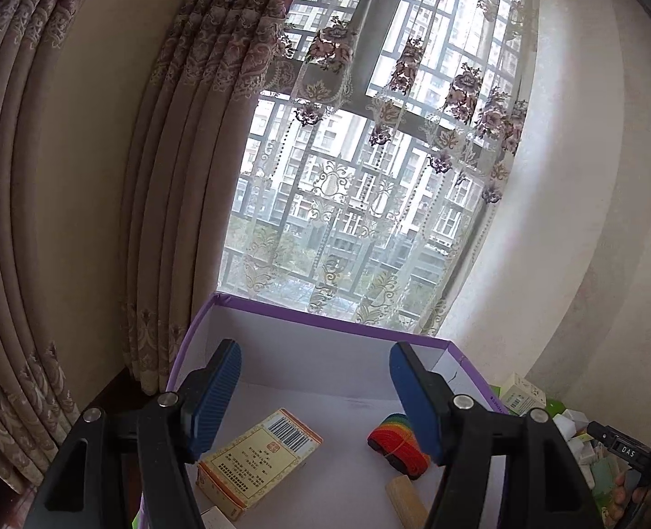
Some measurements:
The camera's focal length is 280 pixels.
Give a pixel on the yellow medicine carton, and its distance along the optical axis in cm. (260,458), 17.2 centimeters
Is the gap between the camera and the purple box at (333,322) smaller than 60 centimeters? Yes
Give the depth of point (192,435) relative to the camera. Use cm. 6.0 centimeters
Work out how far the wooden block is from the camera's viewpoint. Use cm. 18.6 centimeters
